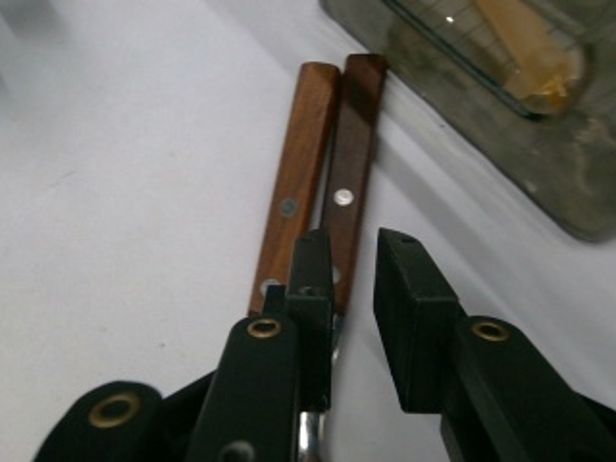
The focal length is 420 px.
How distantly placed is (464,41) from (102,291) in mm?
142

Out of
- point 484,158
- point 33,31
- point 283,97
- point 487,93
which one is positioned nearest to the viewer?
point 487,93

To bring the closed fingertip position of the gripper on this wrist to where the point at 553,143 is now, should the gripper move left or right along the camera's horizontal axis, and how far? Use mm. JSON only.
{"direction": "right", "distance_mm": 58}

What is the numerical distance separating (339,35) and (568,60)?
10.1 cm

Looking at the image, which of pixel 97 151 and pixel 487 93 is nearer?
pixel 487 93

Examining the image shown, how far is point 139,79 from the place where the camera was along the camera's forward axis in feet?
0.586

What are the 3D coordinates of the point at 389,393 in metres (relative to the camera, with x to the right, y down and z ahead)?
(0.024, 0.048, 0.124)

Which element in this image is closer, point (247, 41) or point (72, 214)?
point (72, 214)

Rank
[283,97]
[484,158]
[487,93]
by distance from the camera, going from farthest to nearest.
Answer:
[283,97], [484,158], [487,93]

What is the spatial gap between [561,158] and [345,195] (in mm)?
63

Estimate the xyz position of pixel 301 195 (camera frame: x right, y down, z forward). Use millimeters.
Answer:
(-2, -12, 138)

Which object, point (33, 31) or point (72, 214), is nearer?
point (72, 214)

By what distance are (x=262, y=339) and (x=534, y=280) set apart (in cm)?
10.1

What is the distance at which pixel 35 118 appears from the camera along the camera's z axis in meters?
0.178

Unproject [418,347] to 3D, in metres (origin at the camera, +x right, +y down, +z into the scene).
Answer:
(0.019, 0.020, 0.073)

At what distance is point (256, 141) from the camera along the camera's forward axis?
0.527 feet

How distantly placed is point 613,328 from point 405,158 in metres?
0.083

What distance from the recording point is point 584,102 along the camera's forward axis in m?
0.098

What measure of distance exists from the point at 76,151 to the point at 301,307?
14.1 cm

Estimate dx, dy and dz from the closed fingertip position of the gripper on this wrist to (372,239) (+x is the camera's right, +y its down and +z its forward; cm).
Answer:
(1.2, -0.4, 2.9)

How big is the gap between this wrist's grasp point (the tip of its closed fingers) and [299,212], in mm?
30

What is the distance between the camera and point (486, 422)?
0.180ft

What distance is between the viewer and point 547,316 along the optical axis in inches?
4.97

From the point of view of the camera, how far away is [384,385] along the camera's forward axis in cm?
12.4

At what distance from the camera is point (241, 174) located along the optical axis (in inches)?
6.14

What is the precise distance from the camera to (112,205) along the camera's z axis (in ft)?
0.518

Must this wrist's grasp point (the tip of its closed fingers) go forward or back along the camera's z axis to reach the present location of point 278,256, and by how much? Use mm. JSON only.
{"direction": "forward", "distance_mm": 20}
